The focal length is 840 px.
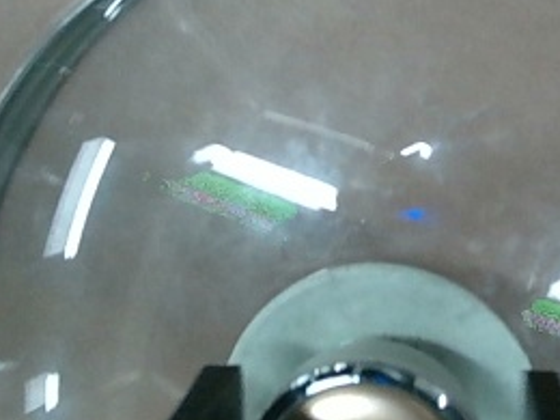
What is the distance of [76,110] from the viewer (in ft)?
0.742

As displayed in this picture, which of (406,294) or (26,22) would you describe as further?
(26,22)

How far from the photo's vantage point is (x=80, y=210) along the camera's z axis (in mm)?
231

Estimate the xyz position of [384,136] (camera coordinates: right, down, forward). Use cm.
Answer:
(2.6, -1.9, 21.0)

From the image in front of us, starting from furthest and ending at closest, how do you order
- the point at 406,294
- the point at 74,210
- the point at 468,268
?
1. the point at 74,210
2. the point at 468,268
3. the point at 406,294

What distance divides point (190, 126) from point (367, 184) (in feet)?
0.157

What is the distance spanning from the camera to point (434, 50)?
20.4 centimetres

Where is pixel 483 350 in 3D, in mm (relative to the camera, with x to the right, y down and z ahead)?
(44, 30, 179)

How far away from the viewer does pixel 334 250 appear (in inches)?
8.53

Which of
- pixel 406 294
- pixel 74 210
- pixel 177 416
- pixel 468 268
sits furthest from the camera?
pixel 74 210

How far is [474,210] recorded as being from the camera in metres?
0.208

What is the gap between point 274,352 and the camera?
0.602 ft

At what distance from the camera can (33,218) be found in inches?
9.21

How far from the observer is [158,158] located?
22.4 centimetres

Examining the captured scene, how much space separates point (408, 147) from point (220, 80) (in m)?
0.051

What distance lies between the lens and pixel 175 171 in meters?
0.223

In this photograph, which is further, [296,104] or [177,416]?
[296,104]

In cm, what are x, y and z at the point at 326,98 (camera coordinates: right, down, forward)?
(1.2, -2.8, 21.2)

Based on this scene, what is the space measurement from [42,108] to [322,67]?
2.89 inches

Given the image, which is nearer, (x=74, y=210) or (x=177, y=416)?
(x=177, y=416)

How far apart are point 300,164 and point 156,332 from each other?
0.193 feet

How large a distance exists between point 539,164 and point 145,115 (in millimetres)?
102

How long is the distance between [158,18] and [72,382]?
0.324 feet
